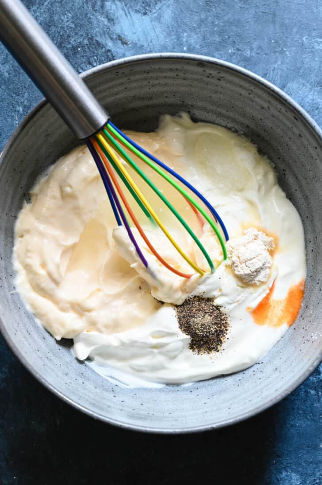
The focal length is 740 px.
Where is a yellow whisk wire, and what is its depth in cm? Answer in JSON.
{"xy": [146, 202], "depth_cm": 42.2}
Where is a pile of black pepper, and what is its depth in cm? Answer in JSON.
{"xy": [203, 324], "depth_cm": 46.4}
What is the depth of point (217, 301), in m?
0.468
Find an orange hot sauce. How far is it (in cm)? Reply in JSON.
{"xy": [279, 307], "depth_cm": 48.0}
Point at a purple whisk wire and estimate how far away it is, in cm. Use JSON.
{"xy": [114, 199], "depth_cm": 43.7}
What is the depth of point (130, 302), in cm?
47.9
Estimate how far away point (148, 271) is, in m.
0.462
